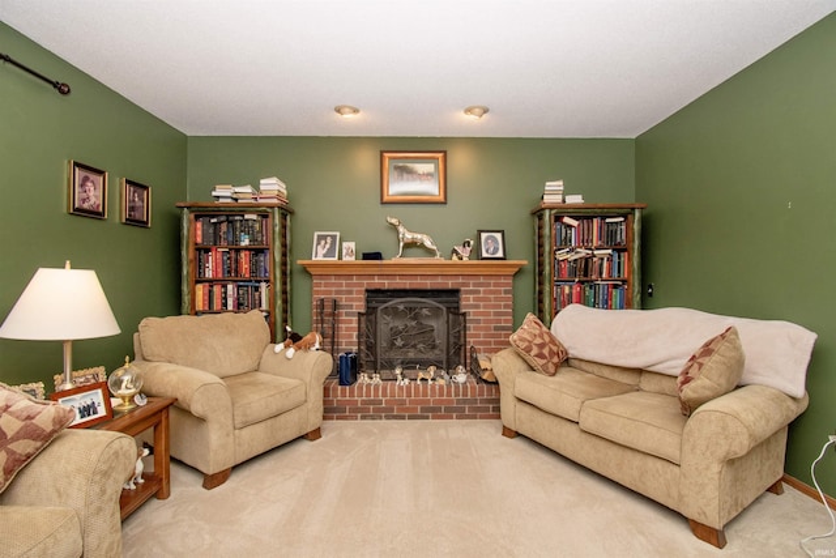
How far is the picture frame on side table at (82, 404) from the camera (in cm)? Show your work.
Edges: (51, 399), (107, 384)
Real size ≈ 25.0 cm
Size in the image = √((107 - 51)² + (399 - 384)²) = 58 px
Focal length ≈ 400 px
Depth = focal length × real size / size in the image = 400 × 25.0 / 58 = 172.4 cm
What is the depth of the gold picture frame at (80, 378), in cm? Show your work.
Edges: (53, 383), (106, 372)
Real size ≈ 30.8 cm
Size in the image = √((106 - 53)² + (383 - 372)²) = 54 px
Depth = focal length × real size / size in the image = 400 × 30.8 / 54 = 228.1 cm
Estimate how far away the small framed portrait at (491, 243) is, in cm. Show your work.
Edges: (491, 230), (491, 260)
Real size ≈ 28.0 cm
Size in the image = 260 - 230 = 30 px
Depth = focal length × real size / size in the image = 400 × 28.0 / 30 = 373.3 cm
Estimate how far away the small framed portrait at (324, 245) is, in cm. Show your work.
Edges: (325, 231), (325, 260)
Real size ≈ 26.6 cm
Size in the image = 260 - 231 = 29 px
Depth = focal length × real size / size in the image = 400 × 26.6 / 29 = 366.9 cm
